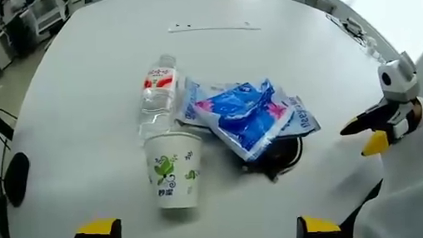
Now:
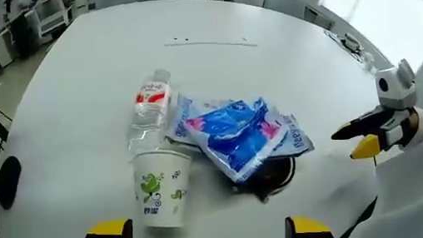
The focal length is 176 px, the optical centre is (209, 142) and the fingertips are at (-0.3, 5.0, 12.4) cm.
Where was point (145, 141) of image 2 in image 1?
[155, 125]
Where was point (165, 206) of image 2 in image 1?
[179, 187]
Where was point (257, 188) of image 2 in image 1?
[267, 167]
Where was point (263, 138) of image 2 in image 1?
[271, 118]
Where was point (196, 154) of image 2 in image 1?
[207, 135]
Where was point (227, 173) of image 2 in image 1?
[238, 152]
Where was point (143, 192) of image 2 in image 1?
[157, 175]
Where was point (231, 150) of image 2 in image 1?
[241, 130]
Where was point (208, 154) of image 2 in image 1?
[219, 134]
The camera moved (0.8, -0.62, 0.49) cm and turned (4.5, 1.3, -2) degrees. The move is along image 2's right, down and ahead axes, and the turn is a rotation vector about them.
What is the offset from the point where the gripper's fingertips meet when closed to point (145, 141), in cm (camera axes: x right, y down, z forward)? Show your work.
Match in image 1: (155, 125)
Lens distortion: small
Without the rotation = (155, 125) rotated by (-4.5, -1.3, 2) degrees = (151, 137)
Shift in x = 151 - 145 = 6 px, too small to triangulate
Depth by eye ≈ 22.0 cm
Right of the camera ≈ -8.3 cm
Down from the camera ≈ -0.1 cm
Offset = (right, down, depth) - fingertips = (-8.3, -0.1, 22.0) - (-0.3, 5.0, 12.4) = (-8.0, -5.1, 9.6) cm
Would the fingertips close on that exact spot? no
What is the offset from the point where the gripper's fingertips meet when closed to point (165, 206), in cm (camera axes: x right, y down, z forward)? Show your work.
Match in image 1: (179, 187)
Lens distortion: small
Without the rotation = (179, 187) rotated by (-4.5, -1.3, 2) degrees = (172, 201)
Shift in x = 172 - 165 = 7 px, too small to triangulate
Depth by eye ≈ 16.7 cm
Right of the camera ≈ -4.5 cm
Down from the camera ≈ 6.5 cm
Offset = (right, down, depth) - fingertips = (-4.5, 6.5, 16.7) - (-0.3, 5.0, 12.4) = (-4.2, 1.5, 4.3) cm
Would the fingertips close on that exact spot? no
